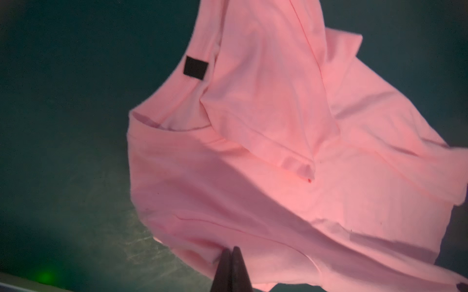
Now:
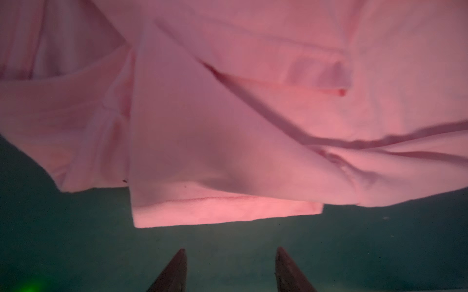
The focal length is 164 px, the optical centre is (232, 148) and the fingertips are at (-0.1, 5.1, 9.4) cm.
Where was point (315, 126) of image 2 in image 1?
[291, 196]
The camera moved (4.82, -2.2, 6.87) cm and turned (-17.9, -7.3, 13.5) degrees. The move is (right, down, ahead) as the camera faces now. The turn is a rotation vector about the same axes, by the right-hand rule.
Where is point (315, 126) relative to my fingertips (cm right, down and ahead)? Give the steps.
Same point in image 1: (291, 196)
Lens distortion: small
Corrected for the turn = (291, 196) rotated by (17.9, 7.3, -13.5) degrees = (318, 127)
Shift in x = 318 - 315 = 3 px, too small to triangulate
Estimated depth ≈ 13.2 cm
Right of the camera = (x - centre x) · depth / focal length = (315 - 232) · 13.2 / 164 = 6.7 cm
Down from the camera = (y - centre y) · depth / focal length = (126 - 148) · 13.2 / 164 = -1.8 cm
From the fingertips = (right, down, depth) - fingertips = (6.7, -1.8, 13.2) - (-0.1, 5.1, 9.4) = (6.8, -6.9, 3.8) cm
Between the fingers? no
